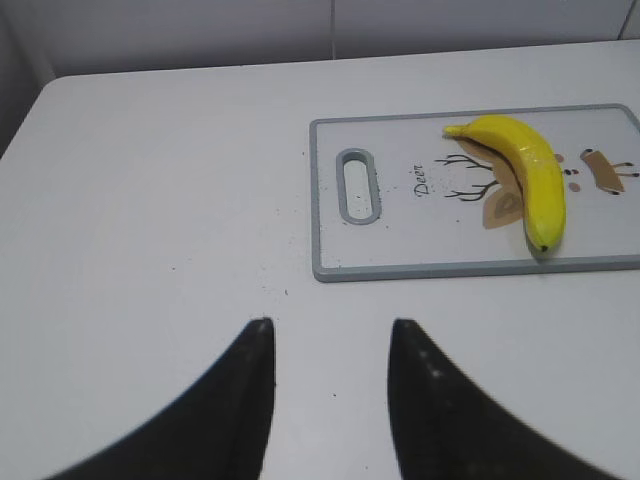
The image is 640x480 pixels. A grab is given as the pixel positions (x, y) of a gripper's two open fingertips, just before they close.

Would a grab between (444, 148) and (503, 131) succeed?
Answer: No

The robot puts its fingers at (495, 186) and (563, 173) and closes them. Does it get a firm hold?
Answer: Yes

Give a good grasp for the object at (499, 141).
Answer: [[491, 184], [561, 164]]

